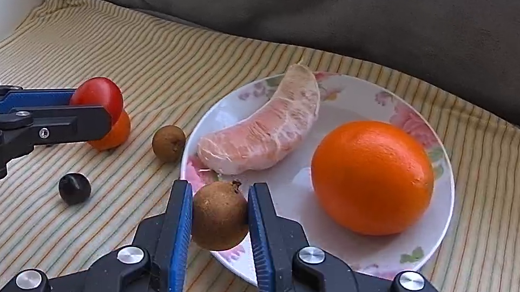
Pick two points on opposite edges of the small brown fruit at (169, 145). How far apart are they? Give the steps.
Real size ~ 2.9 cm
Opposite edges: (169, 125), (169, 163)
Size in the image = 163 - 125 = 38 px
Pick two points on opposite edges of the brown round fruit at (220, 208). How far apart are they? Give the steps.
Real size ~ 2.7 cm
Opposite edges: (220, 180), (220, 251)
Size in the image = 251 - 180 = 71 px
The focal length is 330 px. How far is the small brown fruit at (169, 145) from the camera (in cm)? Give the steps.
Distance from the camera = focal length * real size / size in the image = 330 * 2.9 / 38 = 25.2 cm
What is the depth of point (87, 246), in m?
0.198
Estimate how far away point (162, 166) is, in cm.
24.8
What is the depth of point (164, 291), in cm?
6.8
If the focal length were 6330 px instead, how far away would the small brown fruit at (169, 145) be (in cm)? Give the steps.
Distance from the camera = focal length * real size / size in the image = 6330 * 2.9 / 38 = 483.1 cm
